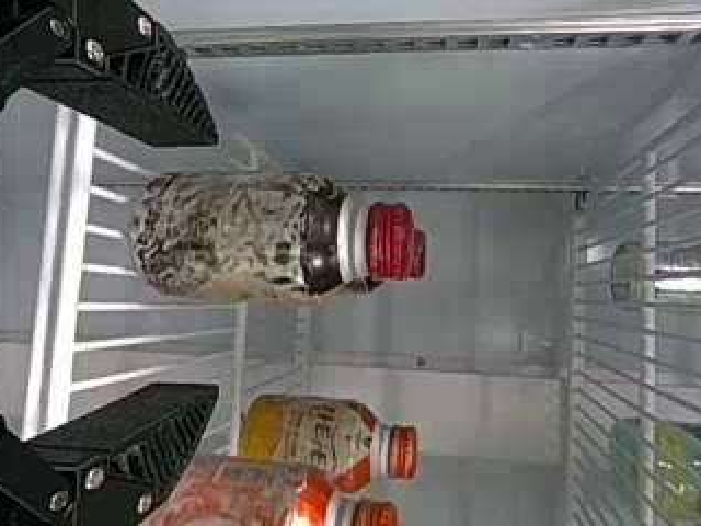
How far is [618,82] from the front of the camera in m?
0.232

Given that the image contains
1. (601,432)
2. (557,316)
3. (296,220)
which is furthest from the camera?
(557,316)

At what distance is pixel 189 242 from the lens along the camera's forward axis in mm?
222

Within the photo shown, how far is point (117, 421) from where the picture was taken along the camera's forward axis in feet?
0.463

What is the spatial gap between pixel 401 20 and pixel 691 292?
26.8 centimetres

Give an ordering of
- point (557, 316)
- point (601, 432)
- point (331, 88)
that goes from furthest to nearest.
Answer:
point (557, 316) > point (601, 432) > point (331, 88)

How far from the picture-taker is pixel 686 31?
0.185 metres

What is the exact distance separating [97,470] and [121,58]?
105 millimetres

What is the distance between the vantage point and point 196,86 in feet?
0.540

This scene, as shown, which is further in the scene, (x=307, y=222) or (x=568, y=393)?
(x=568, y=393)

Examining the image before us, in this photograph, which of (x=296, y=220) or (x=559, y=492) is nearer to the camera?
(x=296, y=220)

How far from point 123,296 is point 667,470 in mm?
521

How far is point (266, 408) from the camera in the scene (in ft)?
1.187

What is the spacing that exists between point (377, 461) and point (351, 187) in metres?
0.280

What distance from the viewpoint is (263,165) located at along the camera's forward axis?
0.396m

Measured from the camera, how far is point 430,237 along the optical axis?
51.2cm

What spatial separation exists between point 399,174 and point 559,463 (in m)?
0.324

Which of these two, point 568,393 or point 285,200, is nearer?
point 285,200

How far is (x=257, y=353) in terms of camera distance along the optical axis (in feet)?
1.570

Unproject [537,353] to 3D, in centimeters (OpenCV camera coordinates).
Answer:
(19.5, 9.5, 48.2)

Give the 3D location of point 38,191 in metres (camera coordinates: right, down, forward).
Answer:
(-0.378, -0.087, 0.604)

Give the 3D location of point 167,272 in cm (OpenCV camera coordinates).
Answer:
(-8.5, 0.5, 22.9)

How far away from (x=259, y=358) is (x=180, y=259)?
0.902 feet
